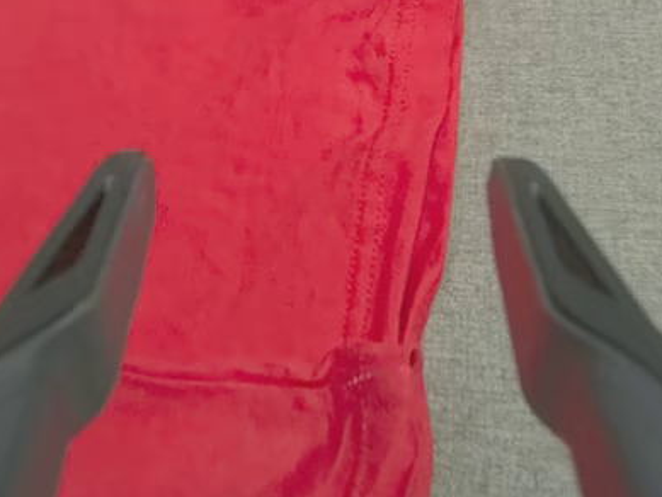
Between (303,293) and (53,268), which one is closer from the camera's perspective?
(53,268)

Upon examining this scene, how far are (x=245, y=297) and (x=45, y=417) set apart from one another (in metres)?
0.142

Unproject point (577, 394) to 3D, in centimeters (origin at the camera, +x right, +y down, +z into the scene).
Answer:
(2.3, 1.3, 8.2)

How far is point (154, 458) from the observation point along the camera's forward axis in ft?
0.650

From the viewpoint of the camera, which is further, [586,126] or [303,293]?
[586,126]

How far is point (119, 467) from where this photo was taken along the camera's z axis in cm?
19.8

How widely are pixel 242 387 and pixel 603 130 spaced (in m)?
0.122

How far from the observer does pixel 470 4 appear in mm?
268

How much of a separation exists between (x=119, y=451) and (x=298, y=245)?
2.58 inches

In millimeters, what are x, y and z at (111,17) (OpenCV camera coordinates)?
(-75, -77, 271)

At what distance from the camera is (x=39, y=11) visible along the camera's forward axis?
276 mm

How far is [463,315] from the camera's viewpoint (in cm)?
21.1

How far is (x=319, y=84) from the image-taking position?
249 millimetres

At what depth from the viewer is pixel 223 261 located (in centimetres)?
22.2

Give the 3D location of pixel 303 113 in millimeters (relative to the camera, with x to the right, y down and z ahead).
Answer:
(-8, -39, 243)

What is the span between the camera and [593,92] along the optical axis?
24.4cm

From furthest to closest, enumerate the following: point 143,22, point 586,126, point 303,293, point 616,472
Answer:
point 143,22 → point 586,126 → point 303,293 → point 616,472

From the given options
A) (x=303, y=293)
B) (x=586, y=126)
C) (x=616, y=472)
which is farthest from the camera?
(x=586, y=126)

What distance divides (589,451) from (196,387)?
0.138 m

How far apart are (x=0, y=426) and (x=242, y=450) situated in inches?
5.19

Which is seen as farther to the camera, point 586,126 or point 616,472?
point 586,126

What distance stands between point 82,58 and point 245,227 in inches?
3.49

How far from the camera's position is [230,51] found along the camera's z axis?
259mm
